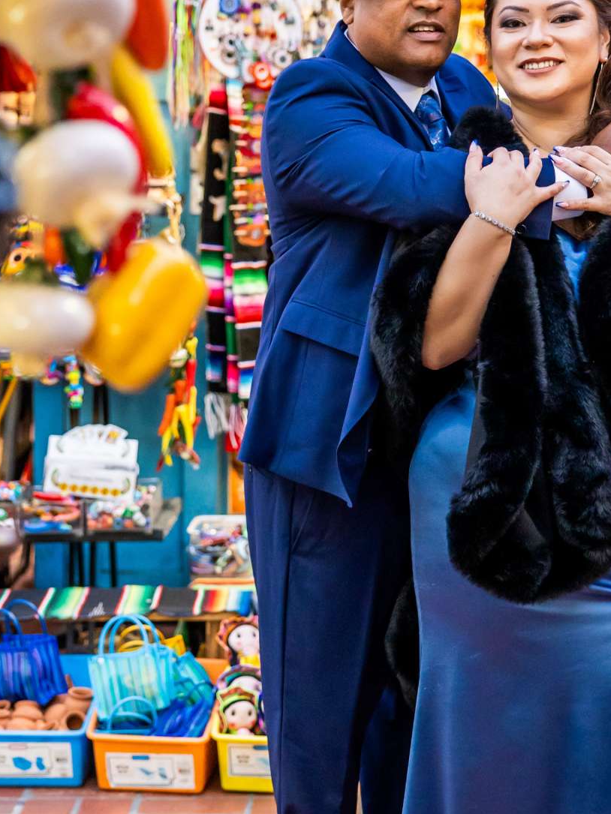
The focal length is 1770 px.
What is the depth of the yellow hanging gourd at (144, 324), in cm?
135.4
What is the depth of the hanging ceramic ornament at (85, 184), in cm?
123.9
